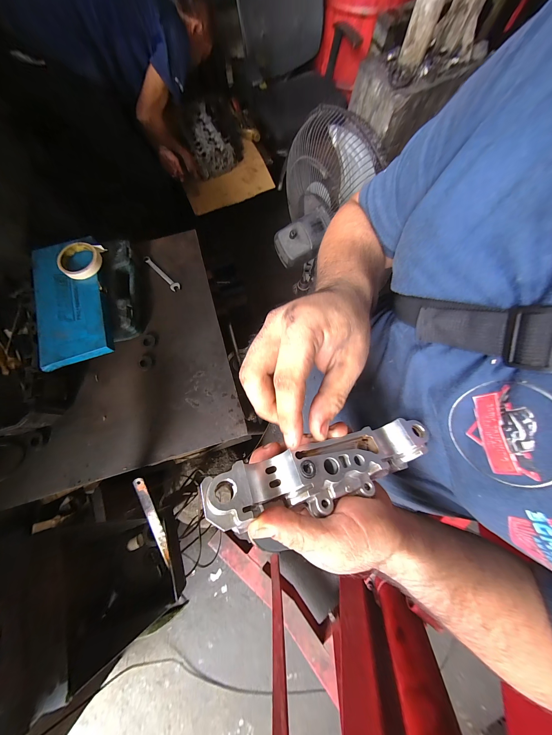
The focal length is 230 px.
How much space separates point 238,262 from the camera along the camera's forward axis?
1.501 metres

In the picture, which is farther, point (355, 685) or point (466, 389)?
point (355, 685)

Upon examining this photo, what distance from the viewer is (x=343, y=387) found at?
162 mm

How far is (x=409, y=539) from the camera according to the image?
170 mm

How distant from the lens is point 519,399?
0.512ft

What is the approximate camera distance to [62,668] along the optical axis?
0.231 metres

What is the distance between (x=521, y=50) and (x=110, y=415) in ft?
2.537

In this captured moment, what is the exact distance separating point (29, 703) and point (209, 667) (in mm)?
1499

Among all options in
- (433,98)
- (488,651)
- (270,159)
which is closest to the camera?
(488,651)

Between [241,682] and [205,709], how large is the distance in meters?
0.205

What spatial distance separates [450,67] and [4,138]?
2185mm

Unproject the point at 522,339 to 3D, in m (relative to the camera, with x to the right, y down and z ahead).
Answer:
(0.159, -0.018, 0.151)

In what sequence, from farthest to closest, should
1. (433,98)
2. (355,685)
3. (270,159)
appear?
(270,159) > (433,98) > (355,685)

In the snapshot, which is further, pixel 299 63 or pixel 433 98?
pixel 299 63

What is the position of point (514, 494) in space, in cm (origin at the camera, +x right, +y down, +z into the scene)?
(16.3, 8.7, 16.0)

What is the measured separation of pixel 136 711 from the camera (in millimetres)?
1069

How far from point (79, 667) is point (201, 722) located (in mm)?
1637

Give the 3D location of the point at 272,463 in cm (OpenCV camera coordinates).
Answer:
(-0.3, 7.1, 17.2)

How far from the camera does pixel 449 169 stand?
0.188 m

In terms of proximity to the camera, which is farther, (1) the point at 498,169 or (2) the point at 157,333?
(2) the point at 157,333

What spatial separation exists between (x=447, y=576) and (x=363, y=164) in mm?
643

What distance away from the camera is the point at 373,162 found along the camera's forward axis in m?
0.468

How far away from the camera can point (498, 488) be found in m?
0.169
